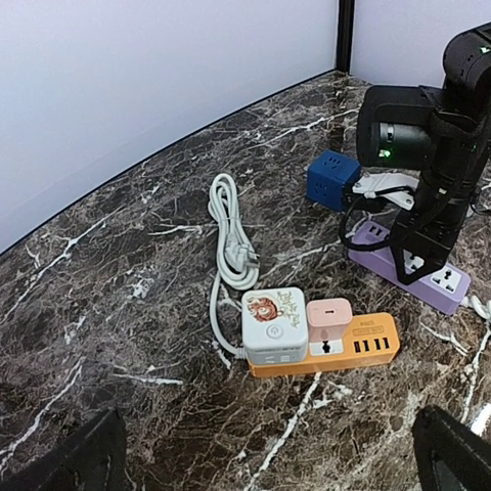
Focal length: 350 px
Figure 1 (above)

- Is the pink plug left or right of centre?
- Right.
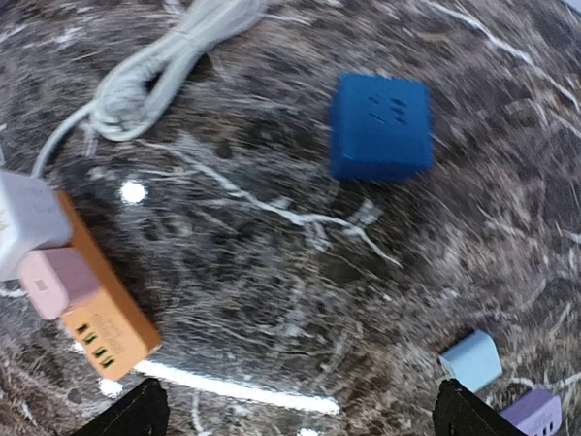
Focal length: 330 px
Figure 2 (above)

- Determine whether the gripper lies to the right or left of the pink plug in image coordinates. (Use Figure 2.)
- Right.
